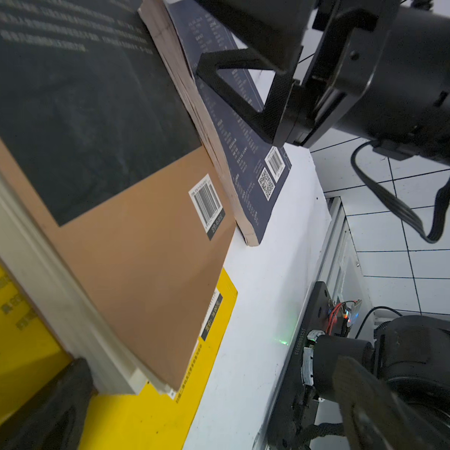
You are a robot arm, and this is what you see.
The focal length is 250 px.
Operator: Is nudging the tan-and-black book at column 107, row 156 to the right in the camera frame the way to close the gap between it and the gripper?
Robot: Yes.
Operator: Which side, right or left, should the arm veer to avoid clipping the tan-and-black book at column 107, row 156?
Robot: Right.
